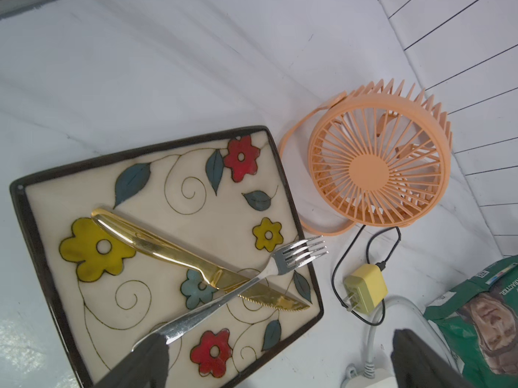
how much sideways and how much vertical for the gripper to target the dark-rimmed floral square plate seen at (139, 155)
[centimetres] Use a full sentence. -> For the TCP to aim directly at the dark-rimmed floral square plate seen at (139, 155), the required in-plane correction is 10.5 cm left and 2.3 cm up.
My fingers vs the silver fork seen at (287, 259): how far apart, left to right? [centimetres] Use a full sentence. -> The arm's lateral step to align the jaws with the silver fork seen at (287, 259) is 2.6 cm right.
In the approach direction, what's the distance between the fingertips and the dark-rimmed floral square plate seen at (139, 155)? [centimetres] Use a full sentence. -> Along the gripper's pointing direction, the dark-rimmed floral square plate seen at (139, 155) lies ahead of the fingertips by 14.1 cm.
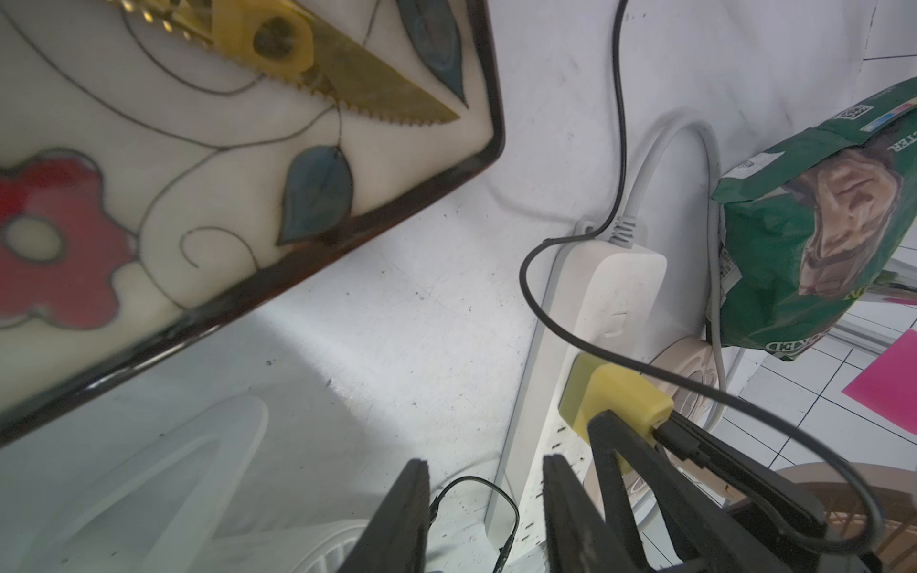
how much sideways and how much vertical for the gripper to target the flowered plate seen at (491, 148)
[centimetres] Use a full sentence. -> For the TCP to aim directly at the flowered plate, the required in-plane correction is 1.0 cm right and 7.7 cm up.
My fingers vs the yellow plug adapter: how far apart, left to right? [centimetres] Use a full sentence. -> The arm's lateral step to align the jaws with the yellow plug adapter is 7.8 cm right.
In the approach direction, what's the distance between the fingertips and the yellow plug adapter? [centimetres] Use a full sentence. -> Along the gripper's pointing direction, the yellow plug adapter lies ahead of the fingertips by 6.1 cm.
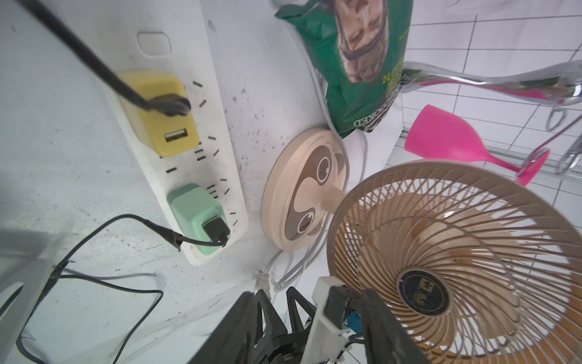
how much sideways and how much vertical for the gripper to target the power strip
[centimetres] Use a full sentence. -> For the TCP to aim directly at the power strip, the required in-plane correction is 8.9 cm left and 9.8 cm up.
My fingers vs the green adapter: how far apart, left to right? [centimetres] Use a full sentence. -> The arm's lateral step to align the jaws with the green adapter is 7.8 cm left.
In the approach direction, what's the distance between the fingertips and the power strip? [centimetres] Use a full sentence. -> Along the gripper's pointing direction, the power strip lies ahead of the fingertips by 13.0 cm.
